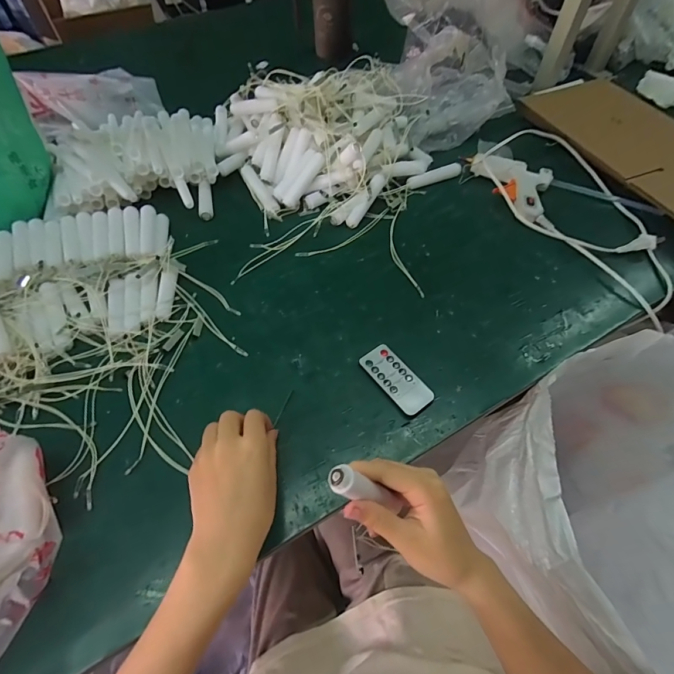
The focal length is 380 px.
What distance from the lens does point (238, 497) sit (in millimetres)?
294

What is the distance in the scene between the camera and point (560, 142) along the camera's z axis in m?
0.66

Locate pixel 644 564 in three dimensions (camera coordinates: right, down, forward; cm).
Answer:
(39.5, 29.2, 49.4)

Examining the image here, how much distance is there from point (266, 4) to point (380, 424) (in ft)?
3.20

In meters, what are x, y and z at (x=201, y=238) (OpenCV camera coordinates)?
(-0.193, -0.140, 0.548)

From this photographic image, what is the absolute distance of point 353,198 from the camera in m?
0.54

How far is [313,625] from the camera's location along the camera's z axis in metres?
0.54

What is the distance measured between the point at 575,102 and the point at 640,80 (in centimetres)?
23.9

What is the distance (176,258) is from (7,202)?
254 millimetres

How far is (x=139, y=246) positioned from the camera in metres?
0.51

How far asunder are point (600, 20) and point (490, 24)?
24.9 centimetres

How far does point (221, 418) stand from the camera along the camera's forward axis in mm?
348

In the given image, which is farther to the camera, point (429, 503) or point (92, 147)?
point (92, 147)

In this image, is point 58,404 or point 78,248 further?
point 78,248

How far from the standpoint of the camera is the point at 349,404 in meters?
0.40

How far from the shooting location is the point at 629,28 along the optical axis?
0.81 metres

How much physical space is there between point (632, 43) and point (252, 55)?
2.751 feet

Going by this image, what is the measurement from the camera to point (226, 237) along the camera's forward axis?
549 millimetres

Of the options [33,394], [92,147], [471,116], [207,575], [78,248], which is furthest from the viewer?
[471,116]

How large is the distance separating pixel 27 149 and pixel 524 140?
0.81m

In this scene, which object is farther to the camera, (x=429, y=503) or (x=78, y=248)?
(x=78, y=248)

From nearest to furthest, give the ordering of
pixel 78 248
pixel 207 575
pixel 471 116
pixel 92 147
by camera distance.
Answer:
pixel 207 575 < pixel 78 248 < pixel 92 147 < pixel 471 116

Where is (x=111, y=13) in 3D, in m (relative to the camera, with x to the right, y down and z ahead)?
(-1.180, -1.696, 2.016)
